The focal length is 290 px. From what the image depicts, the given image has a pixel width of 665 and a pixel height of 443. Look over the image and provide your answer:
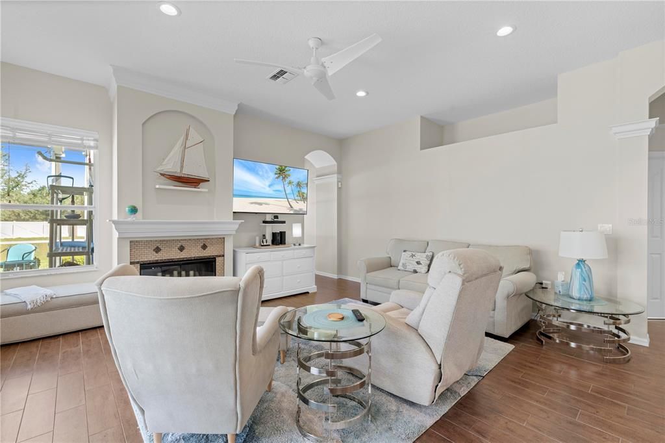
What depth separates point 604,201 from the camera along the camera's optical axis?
3301 millimetres

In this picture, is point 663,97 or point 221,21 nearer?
point 221,21

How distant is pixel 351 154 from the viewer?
6.21 m

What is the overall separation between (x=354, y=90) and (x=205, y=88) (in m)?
1.96

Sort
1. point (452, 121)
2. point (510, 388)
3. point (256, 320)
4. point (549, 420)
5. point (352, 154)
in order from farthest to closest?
point (352, 154)
point (452, 121)
point (510, 388)
point (549, 420)
point (256, 320)

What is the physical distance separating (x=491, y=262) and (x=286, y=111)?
384cm

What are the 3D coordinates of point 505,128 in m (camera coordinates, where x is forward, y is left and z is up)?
(4.63, -2.72, 1.46)

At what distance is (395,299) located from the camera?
9.09ft

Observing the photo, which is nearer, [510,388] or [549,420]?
[549,420]

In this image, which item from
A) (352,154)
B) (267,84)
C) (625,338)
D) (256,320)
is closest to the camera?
(256,320)

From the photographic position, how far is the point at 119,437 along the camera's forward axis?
173 centimetres

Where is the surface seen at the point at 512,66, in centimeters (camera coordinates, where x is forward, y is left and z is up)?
(333, -203, 175)

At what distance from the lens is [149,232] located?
3584 mm

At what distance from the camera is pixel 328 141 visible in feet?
20.3

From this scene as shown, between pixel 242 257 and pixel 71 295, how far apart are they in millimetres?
1947

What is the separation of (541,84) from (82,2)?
487 cm

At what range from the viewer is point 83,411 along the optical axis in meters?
1.96

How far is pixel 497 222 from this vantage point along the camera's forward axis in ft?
13.6

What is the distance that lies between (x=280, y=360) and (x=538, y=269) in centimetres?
337

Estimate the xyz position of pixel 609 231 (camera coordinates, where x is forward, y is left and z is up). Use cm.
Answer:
(324, -304, -11)

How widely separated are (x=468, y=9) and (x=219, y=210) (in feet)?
12.2

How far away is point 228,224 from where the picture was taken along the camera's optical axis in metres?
4.29
